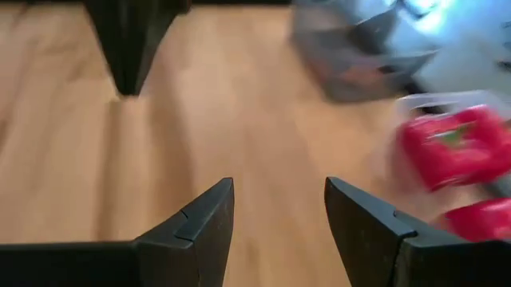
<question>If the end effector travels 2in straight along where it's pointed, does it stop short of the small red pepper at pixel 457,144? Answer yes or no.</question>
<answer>yes</answer>
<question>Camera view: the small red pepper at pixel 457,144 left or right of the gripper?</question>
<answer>right</answer>
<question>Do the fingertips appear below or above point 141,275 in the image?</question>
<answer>above</answer>
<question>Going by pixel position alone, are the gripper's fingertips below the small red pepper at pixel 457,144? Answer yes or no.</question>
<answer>yes</answer>
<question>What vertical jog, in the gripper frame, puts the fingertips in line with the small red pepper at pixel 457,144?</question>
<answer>down: 0.8in</answer>
